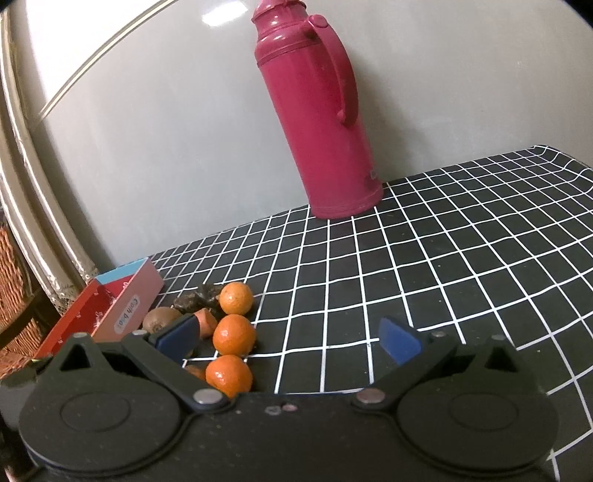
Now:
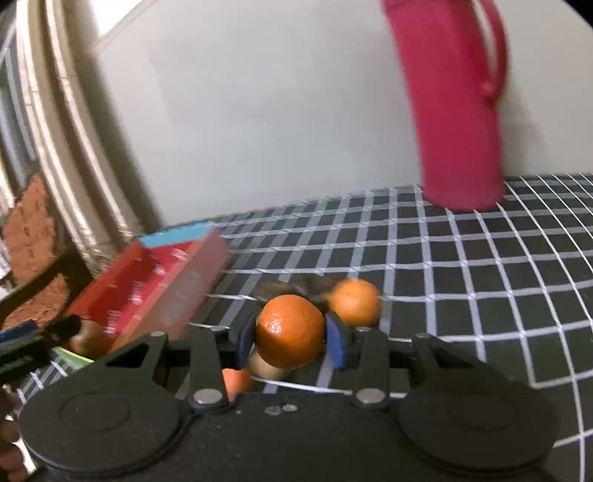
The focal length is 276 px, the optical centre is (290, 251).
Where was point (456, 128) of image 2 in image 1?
[321, 153]
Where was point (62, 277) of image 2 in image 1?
[33, 322]
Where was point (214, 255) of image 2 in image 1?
[150, 282]
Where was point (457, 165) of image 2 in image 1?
[328, 182]
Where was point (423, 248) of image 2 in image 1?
[300, 253]
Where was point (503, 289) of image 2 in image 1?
[357, 274]
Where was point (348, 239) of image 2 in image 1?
[249, 257]
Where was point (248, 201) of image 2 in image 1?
[180, 238]
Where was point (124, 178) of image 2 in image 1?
[78, 227]
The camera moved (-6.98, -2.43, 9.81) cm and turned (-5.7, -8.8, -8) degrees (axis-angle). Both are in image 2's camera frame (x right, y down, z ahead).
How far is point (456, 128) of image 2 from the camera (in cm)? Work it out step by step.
In image 1: (321, 153)
Lens distortion: too large to triangulate
Depth: about 25.6 cm
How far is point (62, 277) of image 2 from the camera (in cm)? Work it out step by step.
In image 1: (33, 322)
Lens distortion: too large to triangulate
Depth: about 65.1 cm
